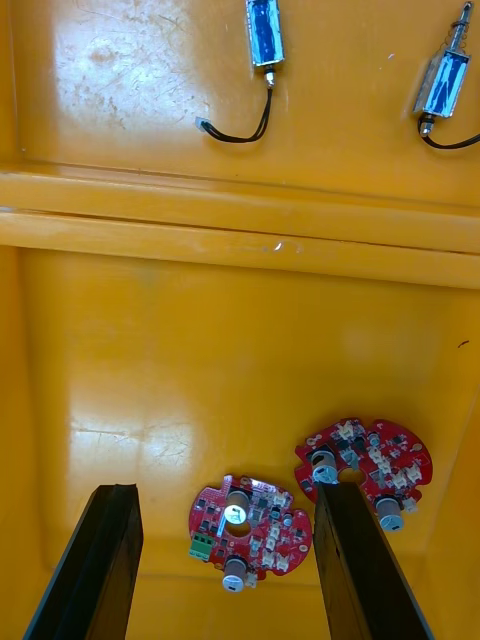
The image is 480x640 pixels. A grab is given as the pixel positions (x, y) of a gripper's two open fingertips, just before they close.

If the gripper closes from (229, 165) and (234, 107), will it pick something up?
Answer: Yes

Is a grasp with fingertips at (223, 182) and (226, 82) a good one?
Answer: Yes

